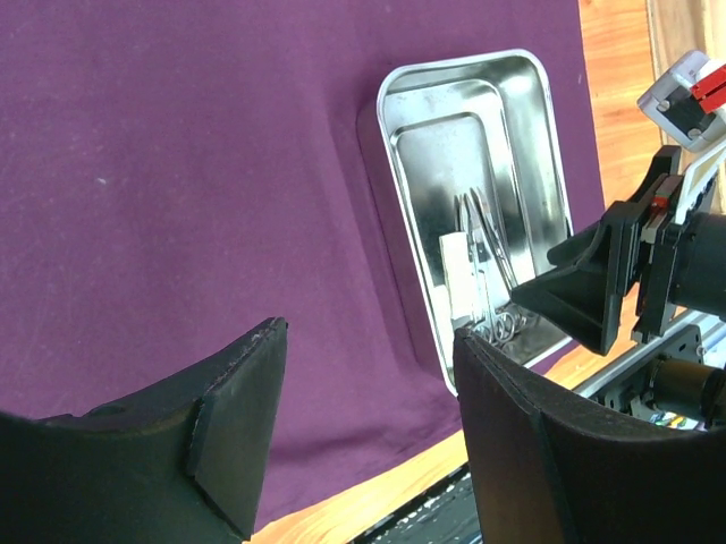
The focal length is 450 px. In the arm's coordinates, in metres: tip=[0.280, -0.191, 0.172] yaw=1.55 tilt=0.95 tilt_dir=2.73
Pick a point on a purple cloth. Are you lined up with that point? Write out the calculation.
Purple cloth: at (185, 192)
Going straight down, the gripper lands at: (256, 296)
Error right in the picture: about -0.044 m
Error up in the picture: about 0.063 m
Picture right, in the arm's axes = (cos(yaw), sin(yaw)) = (cos(1.55), sin(1.55)) = (0.021, 1.000)
Picture up, in the arm's axes = (-sin(yaw), cos(yaw)) = (-1.000, 0.021)
Move = error right * picture right + error up * picture up = -0.044 * (0.021, 1.000) + 0.063 * (-1.000, 0.021) = (-0.064, -0.043) m
New position = tip + move = (0.280, -0.191) + (-0.064, -0.043) = (0.216, -0.234) m
Distance to move = sqrt((-0.064)^2 + (-0.043)^2) = 0.077 m
Lined up (within 0.02 m)? 0.077 >= 0.02, so no
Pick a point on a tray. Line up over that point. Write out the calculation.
Tray: at (452, 127)
Going straight down, the gripper lands at: (256, 296)
Error right in the picture: about 0.153 m
Error up in the picture: about 0.134 m
Picture right, in the arm's axes = (cos(yaw), sin(yaw)) = (cos(1.55), sin(1.55)) = (0.021, 1.000)
Picture up, in the arm's axes = (-sin(yaw), cos(yaw)) = (-1.000, 0.021)
Move = error right * picture right + error up * picture up = 0.153 * (0.021, 1.000) + 0.134 * (-1.000, 0.021) = (-0.131, 0.156) m
New position = tip + move = (0.280, -0.191) + (-0.131, 0.156) = (0.149, -0.035) m
Distance to move = sqrt((-0.131)^2 + 0.156^2) = 0.204 m
Lined up before moving (within 0.02 m)? 0.204 >= 0.02, so no
